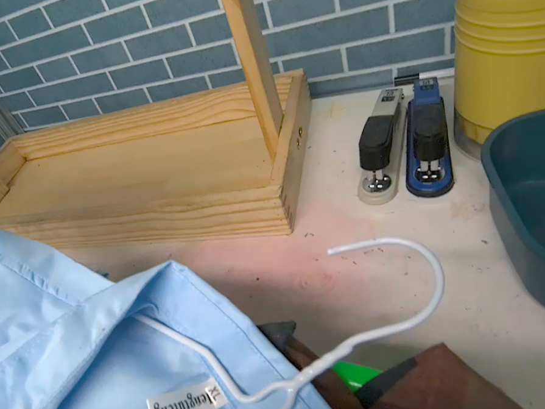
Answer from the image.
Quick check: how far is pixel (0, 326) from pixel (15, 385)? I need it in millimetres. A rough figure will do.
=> Around 55 mm
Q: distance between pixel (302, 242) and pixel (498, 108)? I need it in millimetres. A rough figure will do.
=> Around 200 mm
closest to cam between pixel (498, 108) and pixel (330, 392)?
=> Pixel (330, 392)
